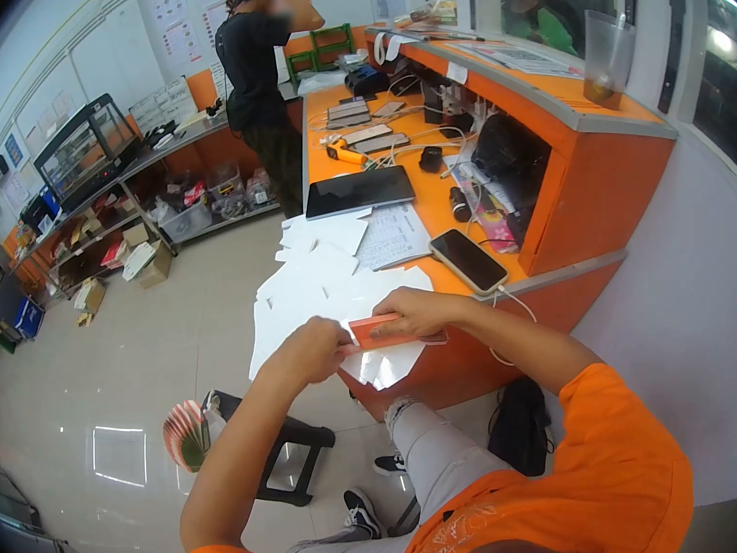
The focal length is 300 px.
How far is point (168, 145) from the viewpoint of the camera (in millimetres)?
1588

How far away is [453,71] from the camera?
0.50m

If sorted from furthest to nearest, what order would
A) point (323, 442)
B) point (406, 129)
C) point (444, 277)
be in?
point (323, 442), point (406, 129), point (444, 277)

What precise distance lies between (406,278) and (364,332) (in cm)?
13.7

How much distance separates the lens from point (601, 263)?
0.50 meters

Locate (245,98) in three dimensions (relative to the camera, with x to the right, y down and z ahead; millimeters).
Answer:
(-518, -740, 989)

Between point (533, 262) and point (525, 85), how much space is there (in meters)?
0.30

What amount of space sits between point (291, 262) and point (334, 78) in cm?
142.3

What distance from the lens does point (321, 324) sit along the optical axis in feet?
1.21

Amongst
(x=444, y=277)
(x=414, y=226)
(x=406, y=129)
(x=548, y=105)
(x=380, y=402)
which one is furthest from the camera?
(x=406, y=129)

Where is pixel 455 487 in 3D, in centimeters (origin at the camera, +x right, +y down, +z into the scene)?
(17.8, 43.7, 47.6)

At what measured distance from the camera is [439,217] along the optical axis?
60.3 cm

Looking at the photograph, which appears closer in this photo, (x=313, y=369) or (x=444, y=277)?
(x=313, y=369)

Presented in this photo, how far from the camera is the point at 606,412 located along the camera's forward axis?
21.5cm

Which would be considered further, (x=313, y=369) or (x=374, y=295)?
(x=374, y=295)

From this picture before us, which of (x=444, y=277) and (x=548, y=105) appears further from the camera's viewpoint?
(x=444, y=277)

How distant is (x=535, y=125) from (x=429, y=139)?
0.53 metres

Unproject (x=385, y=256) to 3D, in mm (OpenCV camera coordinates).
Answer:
(33, -39, 557)

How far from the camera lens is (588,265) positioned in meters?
0.50

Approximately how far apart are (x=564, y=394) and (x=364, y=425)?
983 mm

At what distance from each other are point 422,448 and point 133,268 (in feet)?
7.04

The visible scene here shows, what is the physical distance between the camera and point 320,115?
43.14 inches

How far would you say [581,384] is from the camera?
27.9 centimetres
